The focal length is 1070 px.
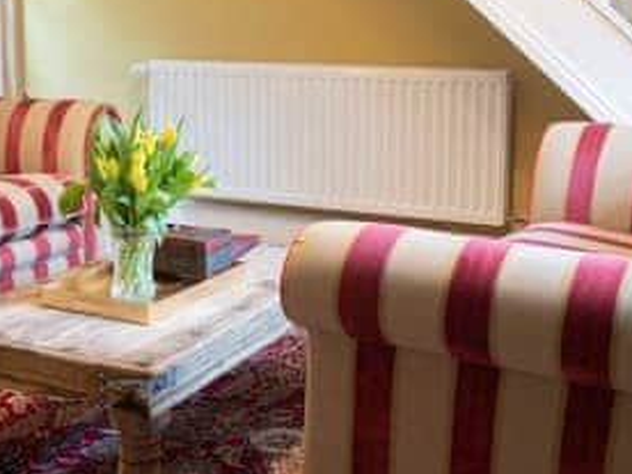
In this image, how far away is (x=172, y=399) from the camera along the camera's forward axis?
224 centimetres

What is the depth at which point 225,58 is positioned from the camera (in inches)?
198

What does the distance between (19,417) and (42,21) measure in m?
3.15

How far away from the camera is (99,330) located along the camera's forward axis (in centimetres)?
236

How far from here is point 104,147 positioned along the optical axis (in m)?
2.36

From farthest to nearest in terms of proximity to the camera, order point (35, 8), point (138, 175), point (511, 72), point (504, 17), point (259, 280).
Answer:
point (35, 8)
point (511, 72)
point (504, 17)
point (259, 280)
point (138, 175)

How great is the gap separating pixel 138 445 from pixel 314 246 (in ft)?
2.15

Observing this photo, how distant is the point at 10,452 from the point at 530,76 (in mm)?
2697

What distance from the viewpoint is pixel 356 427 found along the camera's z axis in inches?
76.9

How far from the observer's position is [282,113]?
4.81 metres

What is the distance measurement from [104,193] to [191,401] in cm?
87

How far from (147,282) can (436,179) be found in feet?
7.38

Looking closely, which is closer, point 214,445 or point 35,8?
point 214,445

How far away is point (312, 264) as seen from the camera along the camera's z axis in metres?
1.85

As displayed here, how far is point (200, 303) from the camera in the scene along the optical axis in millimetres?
2561

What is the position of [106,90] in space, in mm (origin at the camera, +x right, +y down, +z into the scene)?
(-1075, -751, 5375)

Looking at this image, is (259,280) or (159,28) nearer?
(259,280)

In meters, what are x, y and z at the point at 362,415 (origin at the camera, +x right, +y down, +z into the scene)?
(0.08, 0.31, 1.94)

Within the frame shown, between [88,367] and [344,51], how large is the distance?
286cm

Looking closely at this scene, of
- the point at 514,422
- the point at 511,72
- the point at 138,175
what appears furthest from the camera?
the point at 511,72

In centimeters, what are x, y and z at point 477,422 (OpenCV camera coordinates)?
(27, 31, 185)

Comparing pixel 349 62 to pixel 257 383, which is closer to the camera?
pixel 257 383

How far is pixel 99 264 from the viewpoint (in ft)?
9.06
